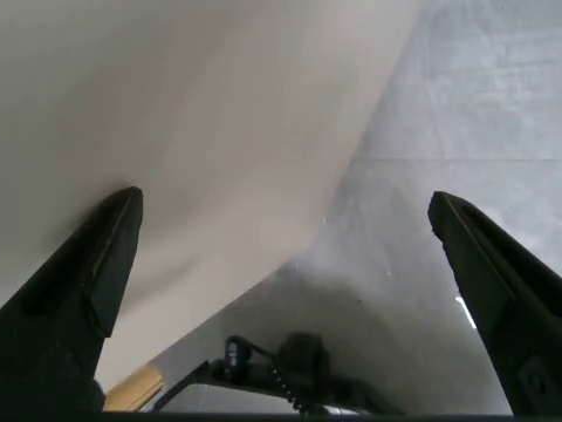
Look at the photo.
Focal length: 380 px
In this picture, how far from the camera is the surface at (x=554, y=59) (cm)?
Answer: 57.0
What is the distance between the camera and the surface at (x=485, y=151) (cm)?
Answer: 60.4
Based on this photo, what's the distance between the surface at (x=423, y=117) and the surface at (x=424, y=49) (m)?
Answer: 0.107
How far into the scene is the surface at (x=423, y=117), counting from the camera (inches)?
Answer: 24.8
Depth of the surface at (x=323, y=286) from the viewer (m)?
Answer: 0.700
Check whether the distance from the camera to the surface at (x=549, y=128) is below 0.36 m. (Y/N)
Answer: N.
